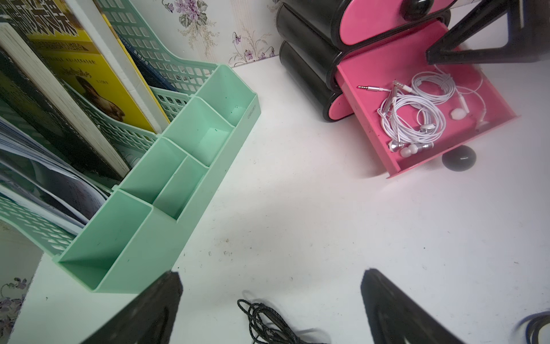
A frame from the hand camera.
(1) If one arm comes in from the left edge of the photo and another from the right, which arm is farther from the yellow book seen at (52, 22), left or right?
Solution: right
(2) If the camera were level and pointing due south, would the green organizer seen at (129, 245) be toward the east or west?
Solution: east
